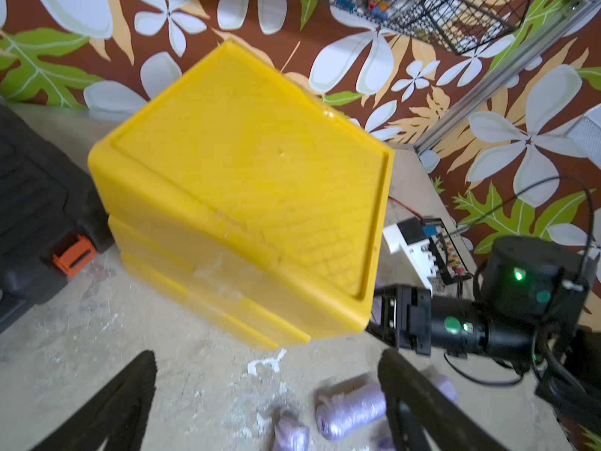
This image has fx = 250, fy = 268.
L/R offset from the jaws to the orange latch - Left 20.9 centimetres
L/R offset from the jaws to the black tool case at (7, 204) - Left 26.2 centimetres
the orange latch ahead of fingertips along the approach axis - 16.8 centimetres
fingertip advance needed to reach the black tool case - 16.9 centimetres
